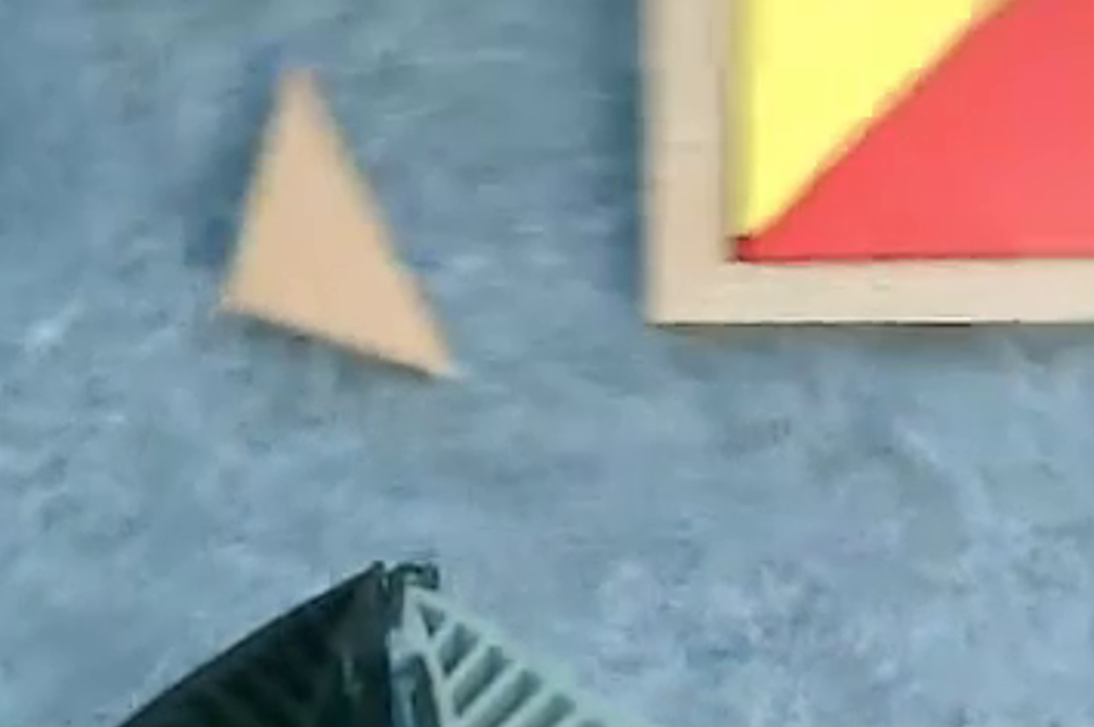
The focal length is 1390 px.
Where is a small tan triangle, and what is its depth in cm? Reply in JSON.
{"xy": [328, 254], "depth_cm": 19.8}
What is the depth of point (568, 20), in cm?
18.8
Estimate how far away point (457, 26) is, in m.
0.189
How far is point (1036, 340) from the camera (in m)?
0.195
